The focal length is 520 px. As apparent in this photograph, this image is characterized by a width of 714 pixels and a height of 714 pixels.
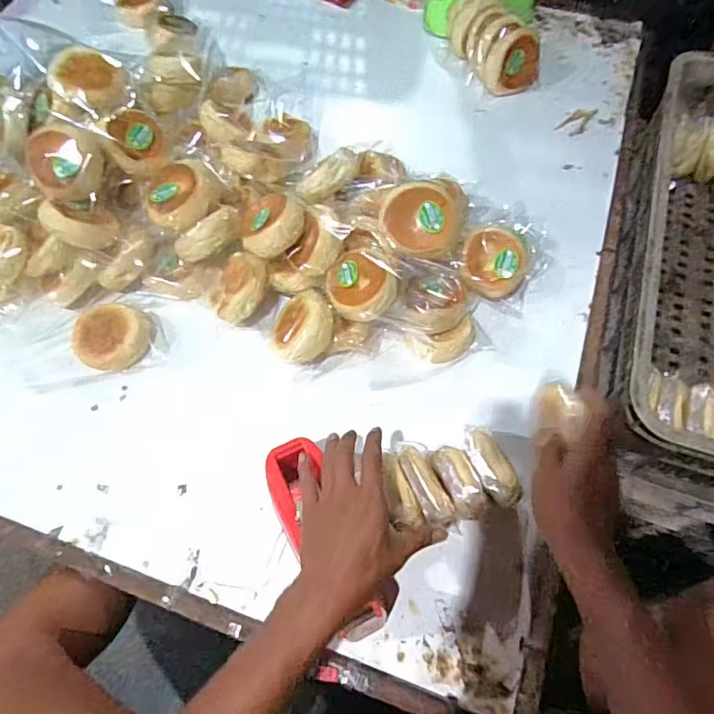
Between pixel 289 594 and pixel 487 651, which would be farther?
pixel 487 651

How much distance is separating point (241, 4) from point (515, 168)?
66.4 centimetres

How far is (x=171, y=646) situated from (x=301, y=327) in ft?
1.924

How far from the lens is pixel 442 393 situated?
2.135 feet

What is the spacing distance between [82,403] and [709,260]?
0.910 meters

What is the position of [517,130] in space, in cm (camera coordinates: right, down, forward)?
(27.4, -38.5, 88.0)

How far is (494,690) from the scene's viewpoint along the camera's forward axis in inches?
20.53

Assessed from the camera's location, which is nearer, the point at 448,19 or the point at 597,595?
the point at 597,595

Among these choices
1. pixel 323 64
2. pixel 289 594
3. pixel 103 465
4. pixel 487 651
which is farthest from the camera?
pixel 323 64

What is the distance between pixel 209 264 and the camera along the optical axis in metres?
0.680

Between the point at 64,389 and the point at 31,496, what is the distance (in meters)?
0.137

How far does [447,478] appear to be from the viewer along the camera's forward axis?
53.3 cm

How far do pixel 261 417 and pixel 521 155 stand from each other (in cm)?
60.7

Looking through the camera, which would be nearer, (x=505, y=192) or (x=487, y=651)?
(x=487, y=651)

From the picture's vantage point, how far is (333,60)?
0.945 metres

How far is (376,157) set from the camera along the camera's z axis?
2.312 feet

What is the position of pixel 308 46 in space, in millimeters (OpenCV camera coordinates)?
(-91, -585, 972)

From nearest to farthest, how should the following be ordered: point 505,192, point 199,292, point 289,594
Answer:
1. point 289,594
2. point 199,292
3. point 505,192

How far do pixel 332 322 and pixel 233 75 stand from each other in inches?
20.25

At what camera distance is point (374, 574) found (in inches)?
16.13

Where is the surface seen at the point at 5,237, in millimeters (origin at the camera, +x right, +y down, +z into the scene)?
(-446, -151, 654)

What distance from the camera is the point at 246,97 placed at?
854 millimetres

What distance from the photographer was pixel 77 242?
26.56 inches
